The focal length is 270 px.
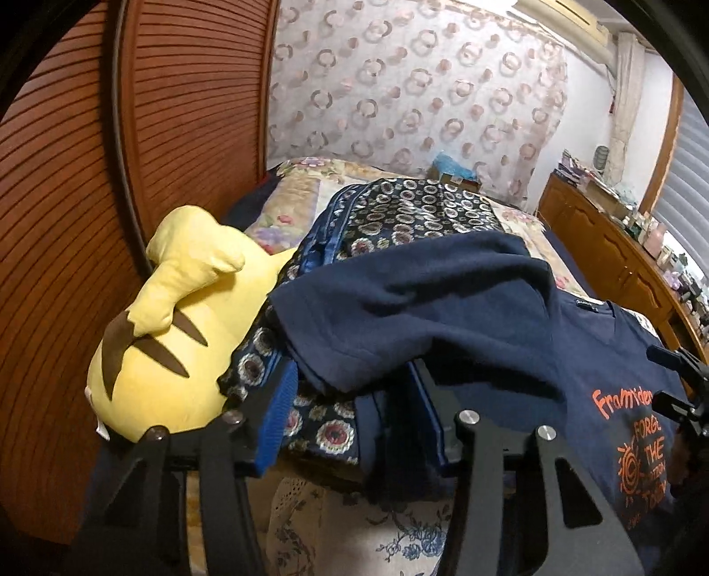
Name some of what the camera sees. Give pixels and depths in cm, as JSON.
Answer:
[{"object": "yellow plush toy", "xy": [168, 336], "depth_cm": 26.8}, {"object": "dark patterned cushion", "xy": [411, 212], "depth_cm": 22.1}]

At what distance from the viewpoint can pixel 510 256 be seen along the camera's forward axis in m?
0.154

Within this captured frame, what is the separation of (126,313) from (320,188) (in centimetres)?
88.2

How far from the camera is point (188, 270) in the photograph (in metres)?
0.296

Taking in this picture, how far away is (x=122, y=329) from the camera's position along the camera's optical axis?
0.222 metres

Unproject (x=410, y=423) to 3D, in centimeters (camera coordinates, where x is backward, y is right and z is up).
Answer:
(-9.9, 2.3, -5.2)

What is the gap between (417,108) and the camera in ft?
4.999

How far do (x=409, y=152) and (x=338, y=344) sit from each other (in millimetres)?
1983

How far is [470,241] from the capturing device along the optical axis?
0.526ft

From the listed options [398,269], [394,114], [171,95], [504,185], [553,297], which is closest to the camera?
[398,269]

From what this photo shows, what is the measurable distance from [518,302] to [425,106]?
6.325 ft

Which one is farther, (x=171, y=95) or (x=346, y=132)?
(x=346, y=132)

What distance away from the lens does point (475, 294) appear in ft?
0.482

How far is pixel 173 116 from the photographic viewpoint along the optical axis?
1.301 ft

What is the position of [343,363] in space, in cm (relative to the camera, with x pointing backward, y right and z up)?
(-11.4, -0.4, -2.9)

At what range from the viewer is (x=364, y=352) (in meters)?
0.113

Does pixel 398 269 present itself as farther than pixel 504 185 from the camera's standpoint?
No

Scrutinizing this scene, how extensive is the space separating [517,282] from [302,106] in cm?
196.1
